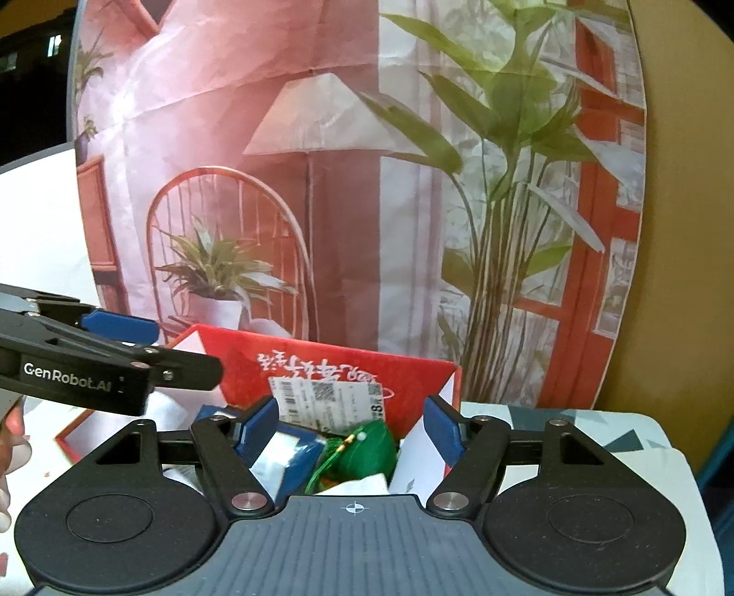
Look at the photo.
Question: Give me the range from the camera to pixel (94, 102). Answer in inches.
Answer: I'd estimate 21.8 inches.

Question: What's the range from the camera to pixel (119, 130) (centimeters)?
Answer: The depth is 56.4 centimeters.

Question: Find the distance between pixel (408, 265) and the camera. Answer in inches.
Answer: Around 20.1 inches.

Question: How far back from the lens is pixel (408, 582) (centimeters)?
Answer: Depth: 3.9 centimeters.

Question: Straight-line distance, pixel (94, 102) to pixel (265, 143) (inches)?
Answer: It comes to 23.1 inches.

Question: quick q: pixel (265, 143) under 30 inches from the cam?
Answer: yes

